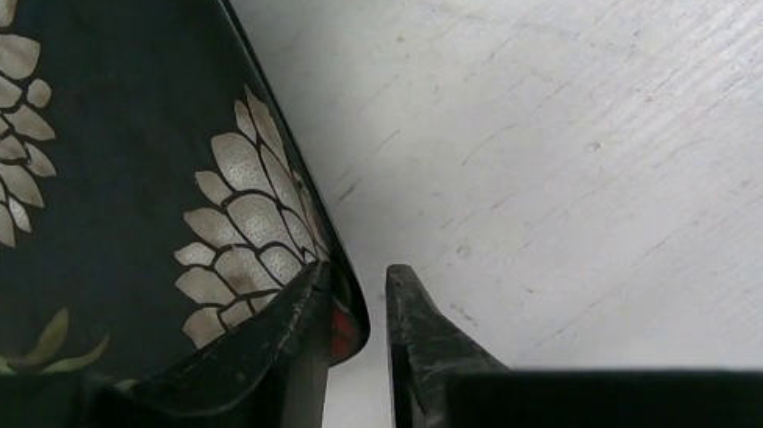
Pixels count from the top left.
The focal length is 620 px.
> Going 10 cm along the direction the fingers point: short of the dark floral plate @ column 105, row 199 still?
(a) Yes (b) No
b
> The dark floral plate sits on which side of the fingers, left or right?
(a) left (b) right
a
